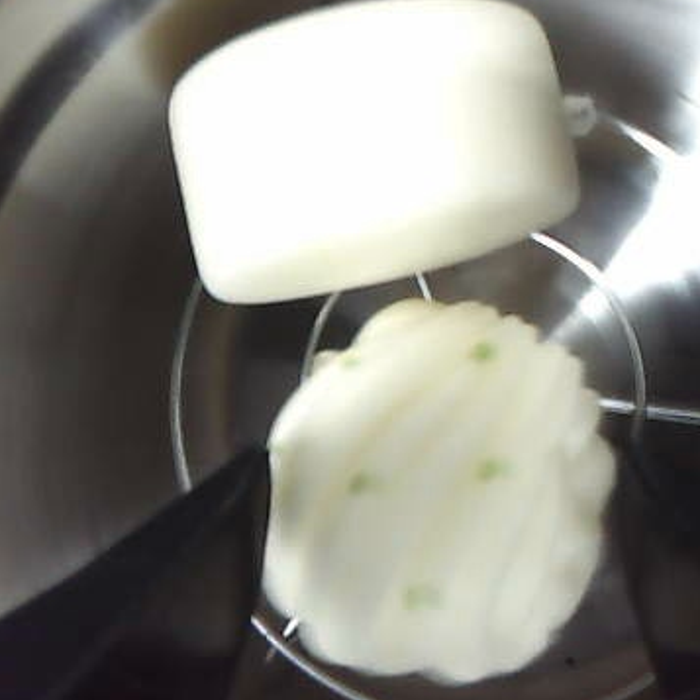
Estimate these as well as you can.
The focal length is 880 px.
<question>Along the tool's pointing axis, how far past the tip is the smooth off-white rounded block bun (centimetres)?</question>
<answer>1.3</answer>
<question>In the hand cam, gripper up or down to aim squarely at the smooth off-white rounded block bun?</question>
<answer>up</answer>
